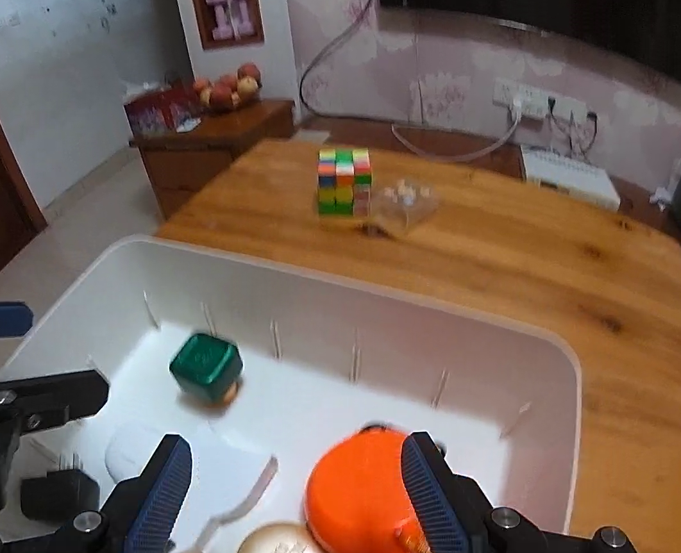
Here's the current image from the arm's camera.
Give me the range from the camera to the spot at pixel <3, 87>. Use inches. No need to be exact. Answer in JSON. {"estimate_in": 52}
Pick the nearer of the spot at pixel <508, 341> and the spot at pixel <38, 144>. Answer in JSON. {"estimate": "spot at pixel <508, 341>"}
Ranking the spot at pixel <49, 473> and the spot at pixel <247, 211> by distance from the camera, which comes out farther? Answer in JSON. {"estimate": "spot at pixel <247, 211>"}
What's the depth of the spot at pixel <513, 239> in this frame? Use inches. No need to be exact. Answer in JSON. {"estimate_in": 15}
